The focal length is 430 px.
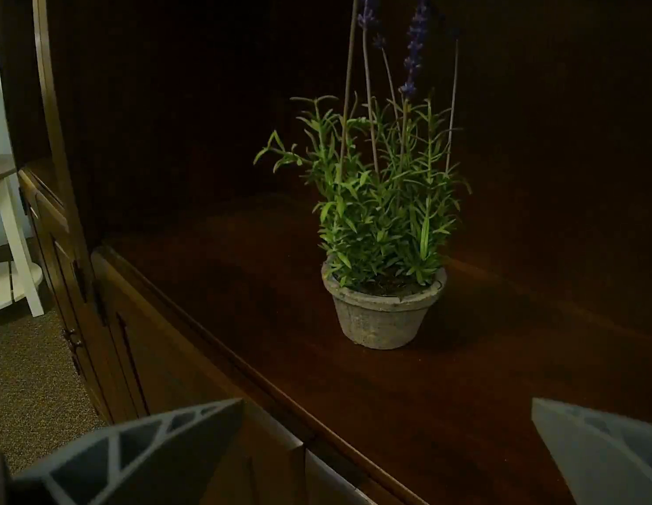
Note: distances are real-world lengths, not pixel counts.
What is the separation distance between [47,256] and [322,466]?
0.779 m

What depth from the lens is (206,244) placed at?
53.3 centimetres

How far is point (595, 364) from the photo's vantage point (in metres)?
0.315

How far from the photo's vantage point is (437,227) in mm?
320

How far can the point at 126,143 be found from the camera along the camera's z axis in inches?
21.41

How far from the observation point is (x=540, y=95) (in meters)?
0.372

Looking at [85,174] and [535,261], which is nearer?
[535,261]

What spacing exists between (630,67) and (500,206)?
0.177 meters

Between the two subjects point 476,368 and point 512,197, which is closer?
point 476,368

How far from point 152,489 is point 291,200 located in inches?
24.69

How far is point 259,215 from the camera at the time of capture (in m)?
0.624

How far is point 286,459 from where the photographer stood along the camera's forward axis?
279 millimetres

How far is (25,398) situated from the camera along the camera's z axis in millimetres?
1331

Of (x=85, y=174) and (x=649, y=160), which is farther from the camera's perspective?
(x=85, y=174)

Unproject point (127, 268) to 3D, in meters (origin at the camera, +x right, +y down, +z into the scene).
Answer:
(-0.223, 0.016, 0.489)

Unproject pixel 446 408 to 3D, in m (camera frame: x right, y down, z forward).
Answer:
(0.081, 0.108, 0.279)

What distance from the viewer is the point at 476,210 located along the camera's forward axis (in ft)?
1.501

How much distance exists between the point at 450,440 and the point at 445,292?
0.644 ft

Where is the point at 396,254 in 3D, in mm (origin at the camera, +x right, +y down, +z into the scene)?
(52, 0, 320)

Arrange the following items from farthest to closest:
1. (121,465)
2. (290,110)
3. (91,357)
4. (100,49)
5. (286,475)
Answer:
1. (91,357)
2. (290,110)
3. (100,49)
4. (286,475)
5. (121,465)

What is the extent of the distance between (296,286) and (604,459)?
37.8 cm

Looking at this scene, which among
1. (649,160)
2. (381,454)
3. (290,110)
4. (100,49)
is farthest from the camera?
(290,110)

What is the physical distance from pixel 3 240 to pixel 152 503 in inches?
107.27
